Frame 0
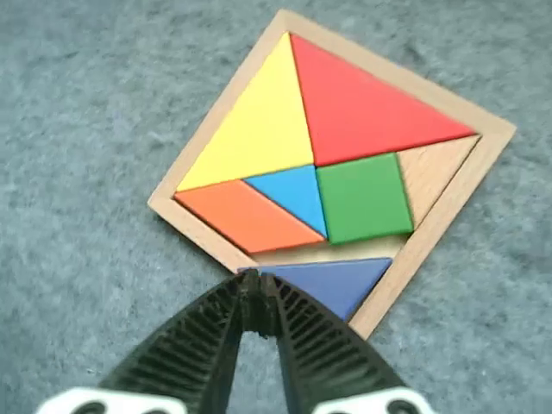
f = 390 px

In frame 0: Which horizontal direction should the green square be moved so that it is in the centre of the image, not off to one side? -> Left.
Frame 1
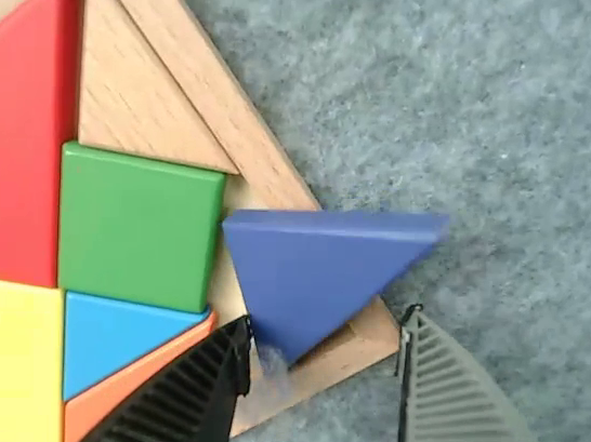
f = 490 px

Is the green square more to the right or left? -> Left.
